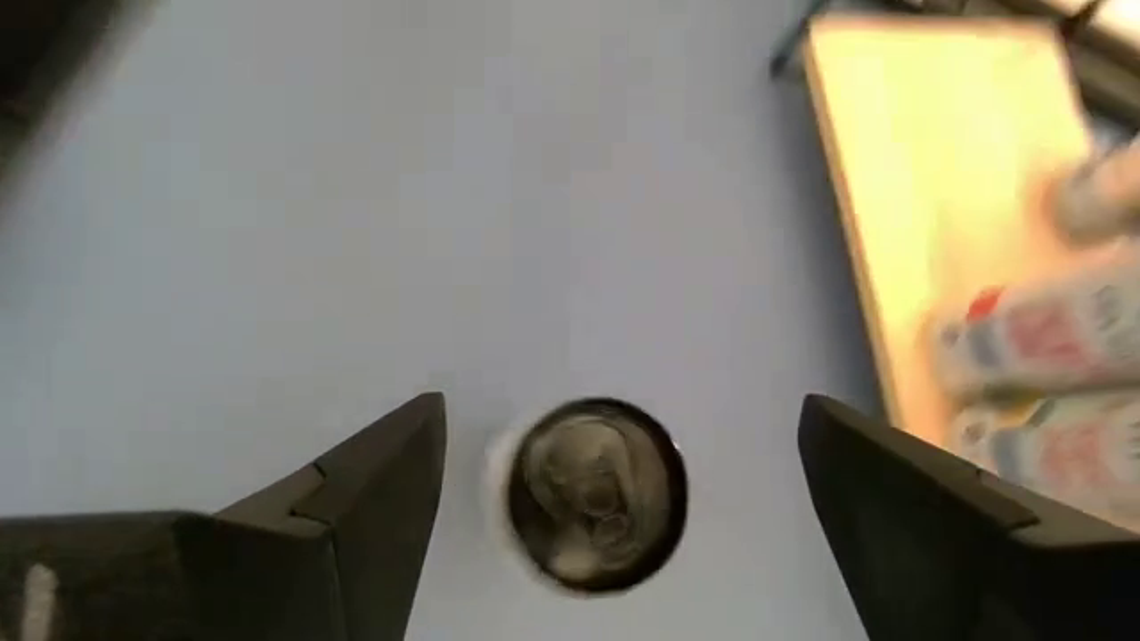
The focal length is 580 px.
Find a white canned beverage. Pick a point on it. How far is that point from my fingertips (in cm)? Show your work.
Where the fingertips would meet: pixel (635, 422), depth ≈ 10.9 cm
White canned beverage: pixel (1042, 337), depth ≈ 25.8 cm
Ahead = object depth - fingertip depth = 25.8 - 10.9 = 14.9 cm
Right of the fingertips ≈ 19.9 cm
Down from the fingertips ≈ -1.3 cm
Total distance = sqrt(ahead^2 + right^2 + down^2) = sqrt(14.9^2 + 19.9^2 + (-1.3)^2) = 24.9 cm
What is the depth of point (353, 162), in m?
0.319
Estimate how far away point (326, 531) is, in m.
0.061
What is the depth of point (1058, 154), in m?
0.378
